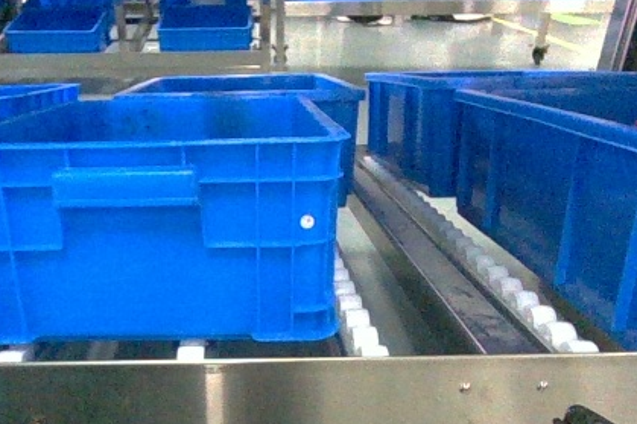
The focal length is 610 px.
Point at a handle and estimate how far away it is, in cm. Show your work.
Pixel: (78, 186)
Edges: (53, 187), (196, 187)
Apparent size = 196 - 53 = 143 px
True size ≈ 10.1 cm
Distance = focal length × true size / apparent size = 610 × 10.1 / 143 = 43.1 cm
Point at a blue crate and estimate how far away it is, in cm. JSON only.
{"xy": [125, 216], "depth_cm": 44.8}
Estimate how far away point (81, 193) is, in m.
0.43
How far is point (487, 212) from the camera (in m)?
0.76
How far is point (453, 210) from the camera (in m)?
0.94
